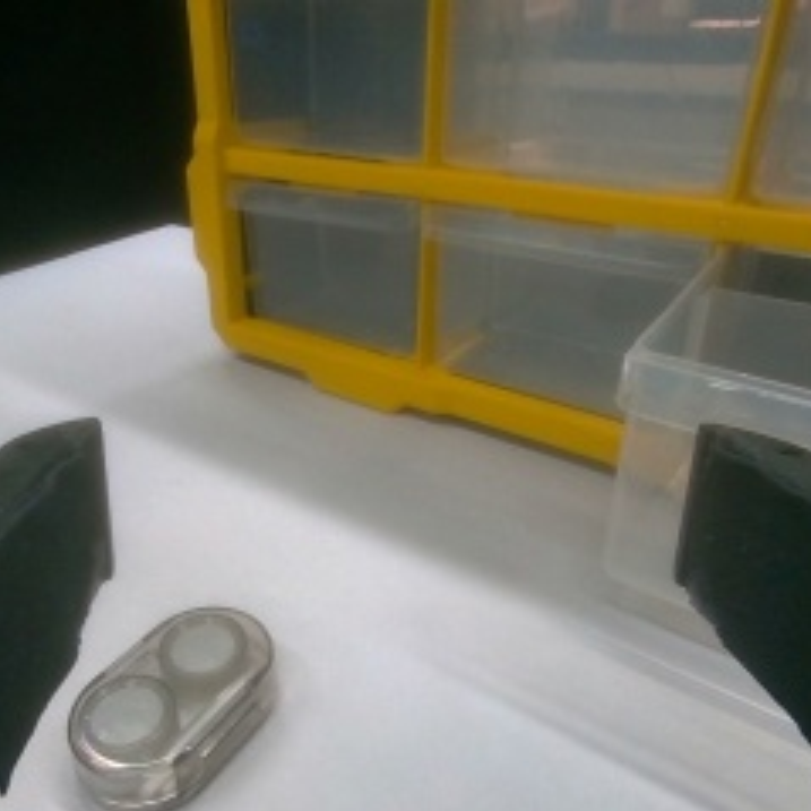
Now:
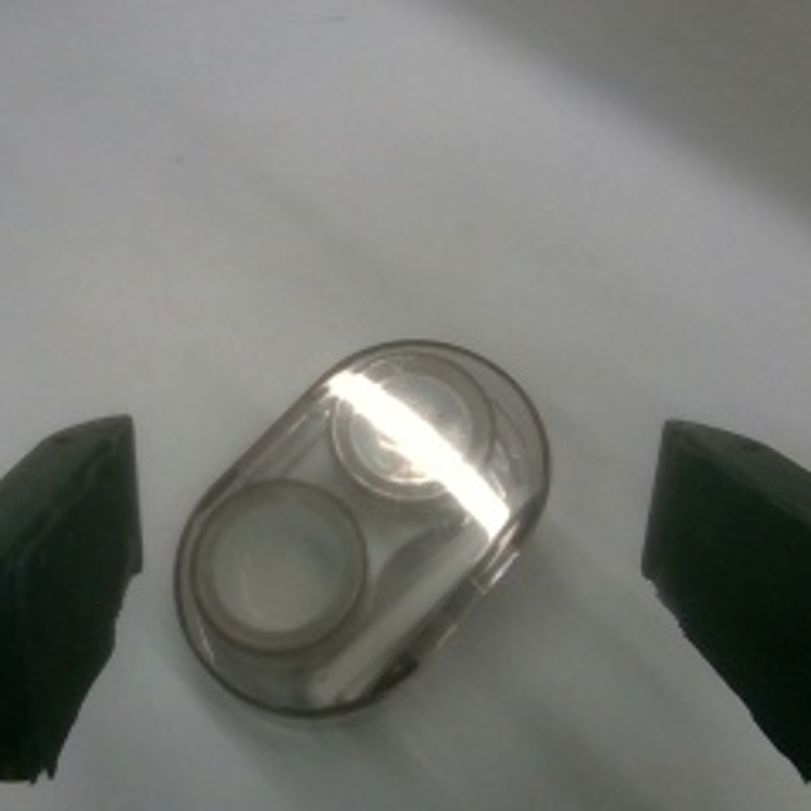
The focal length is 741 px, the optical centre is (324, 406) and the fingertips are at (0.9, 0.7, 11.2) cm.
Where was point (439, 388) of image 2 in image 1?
[221, 630]
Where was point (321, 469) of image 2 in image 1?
[156, 670]
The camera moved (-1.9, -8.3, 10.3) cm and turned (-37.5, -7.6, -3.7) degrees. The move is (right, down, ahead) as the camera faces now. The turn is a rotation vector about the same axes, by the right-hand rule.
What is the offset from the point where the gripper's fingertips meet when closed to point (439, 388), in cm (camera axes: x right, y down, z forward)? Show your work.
In image 1: (221, 630)
Lens distortion: small
With the camera's turn undone = (221, 630) rotated by (37.5, 7.6, 3.7) degrees = (324, 122)
Disparity in y = 122 - 388 = -266 px
Pixels from centre = 122 - 406 = -284 px
Depth = (focal length * move down - pixels from centre * move ahead) / disparity = (741 * (-8.3) - (-284) * 10.3) / (-266) = (-6150.3 - (-2925.2)) / (-266) = -3225.1 / (-266) = 12.1 cm
Right of the camera = (x - centre x) * depth / focal length = (439 - 324) * 12.1 / 741 = 1.9 cm
Down from the camera = (y - centre y) * depth / focal length = (388 - 406) * 12.1 / 741 = -0.3 cm
Offset = (right, down, depth) - fingertips = (1.9, -0.3, 12.1) - (0.9, 0.7, 11.2) = (1.0, -1.0, 0.9) cm
Would the fingertips close on that exact spot? maybe
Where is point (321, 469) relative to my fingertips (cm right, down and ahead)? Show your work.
In image 1: (156, 670)
Lens distortion: small
With the camera's turn undone = (156, 670) rotated by (37.5, 7.6, 3.7) degrees = (261, 158)
Disparity in y = 158 - 469 = -311 px
Pixels from centre = 158 - 406 = -248 px
Depth = (focal length * move down - pixels from centre * move ahead) / disparity = (741 * (-8.3) - (-248) * 10.3) / (-311) = (-6150.3 - (-2554.4)) / (-311) = -3595.9 / (-311) = 11.6 cm
Right of the camera = (x - centre x) * depth / focal length = (321 - 324) * 11.6 / 741 = 0.0 cm
Down from the camera = (y - centre y) * depth / focal length = (469 - 406) * 11.6 / 741 = 1.0 cm
Offset = (right, down, depth) - fingertips = (0.0, 1.0, 11.6) - (0.9, 0.7, 11.2) = (-0.9, 0.3, 0.4) cm
Would the fingertips close on that exact spot? yes
